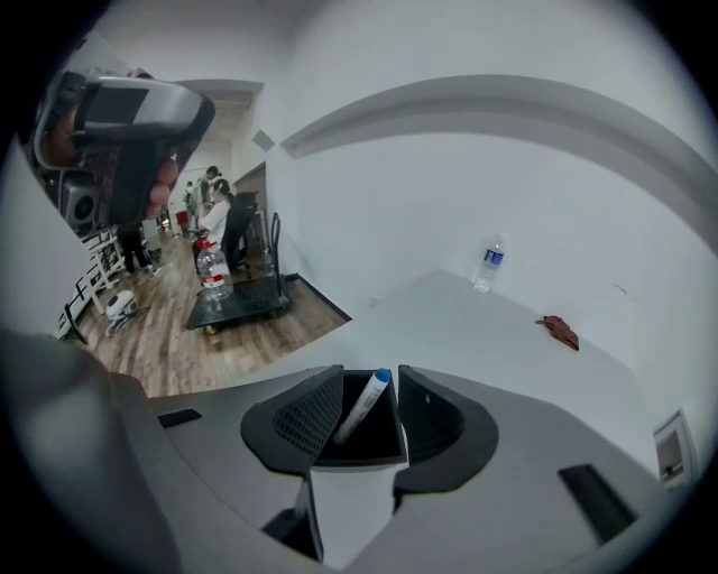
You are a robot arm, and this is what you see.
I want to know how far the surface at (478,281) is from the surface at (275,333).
~1220 millimeters
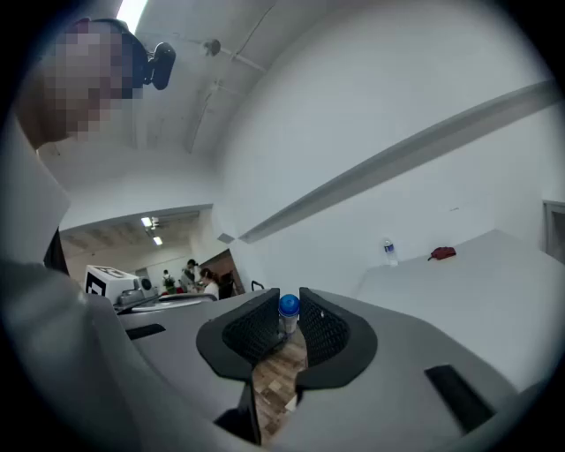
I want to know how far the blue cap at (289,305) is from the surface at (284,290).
~1499 millimeters
